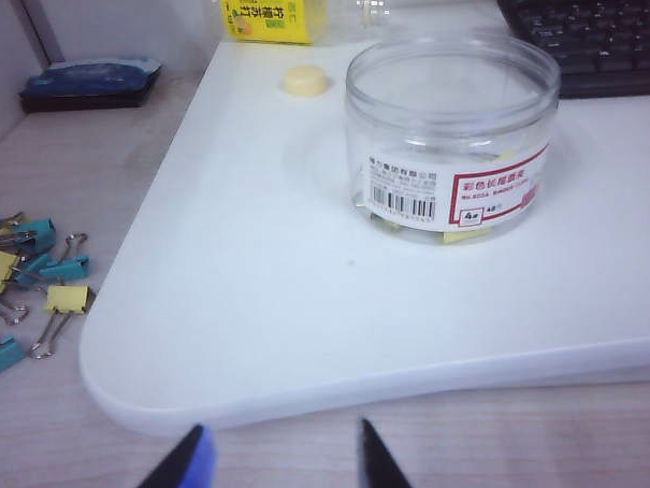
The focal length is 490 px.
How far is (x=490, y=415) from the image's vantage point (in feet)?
0.736

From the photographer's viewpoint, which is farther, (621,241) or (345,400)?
(621,241)

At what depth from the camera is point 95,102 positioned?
1.572 ft

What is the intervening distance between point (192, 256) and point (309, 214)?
0.211 ft

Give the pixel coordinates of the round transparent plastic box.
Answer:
(451, 132)

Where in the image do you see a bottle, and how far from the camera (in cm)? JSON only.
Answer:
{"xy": [290, 5], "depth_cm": 42.5}

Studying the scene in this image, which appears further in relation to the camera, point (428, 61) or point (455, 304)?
point (428, 61)

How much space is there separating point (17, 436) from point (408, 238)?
0.201 meters

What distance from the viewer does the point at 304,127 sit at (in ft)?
1.093

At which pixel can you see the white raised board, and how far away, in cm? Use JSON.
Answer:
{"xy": [247, 293], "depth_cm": 22.2}

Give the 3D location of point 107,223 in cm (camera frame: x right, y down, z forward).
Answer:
(-15.2, -1.5, 34.5)

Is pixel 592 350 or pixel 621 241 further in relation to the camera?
pixel 621 241

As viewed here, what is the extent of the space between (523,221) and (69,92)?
17.13 inches

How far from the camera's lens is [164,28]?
507 millimetres

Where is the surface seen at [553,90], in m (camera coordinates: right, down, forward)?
(0.097, -0.065, 0.207)

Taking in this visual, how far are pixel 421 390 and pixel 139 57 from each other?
477 mm

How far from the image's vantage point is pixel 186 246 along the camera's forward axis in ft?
0.823

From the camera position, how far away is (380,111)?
0.209m

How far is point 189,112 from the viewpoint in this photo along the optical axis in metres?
0.365

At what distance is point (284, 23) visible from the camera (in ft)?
1.436
